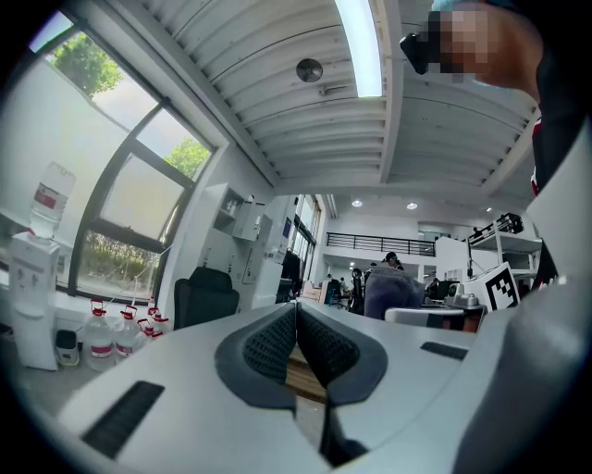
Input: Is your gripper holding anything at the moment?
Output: No, there is nothing held between my gripper's fingers.
Input: Which is farther from the spot the photo was taken from, point 189,143 or point 343,182? Use a full sentence.
Output: Between point 189,143 and point 343,182, the greater distance from the camera belongs to point 343,182.
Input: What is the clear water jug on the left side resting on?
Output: It is resting on top of the white water dispenser.
Input: Which of the two, point 403,338 or the chair near 205,299, is further from the camera? Use a full sentence.
Output: In terms of distance to the camera, between point 403,338 and the chair near 205,299 the larger belongs to the chair near 205,299.
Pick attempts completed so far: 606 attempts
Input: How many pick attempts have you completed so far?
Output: I have completed 606 pick attempts so far.
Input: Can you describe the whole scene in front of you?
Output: I see a bright indoor workspace with a white ribbed ceiling, a long ceiling light and large windows with greenery outside. A water dispenser and large water bottles are on the left, with office chairs and a railing further back. A person is partly visible at the upper right, and a black and white patterned marker is on the right side.
Input: Which has the larger depth value, point 284,206 or point 167,240? Use a full sentence.
Output: Ranking point 284,206 and point 167,240 by depth, the farther comes out as point 284,206.
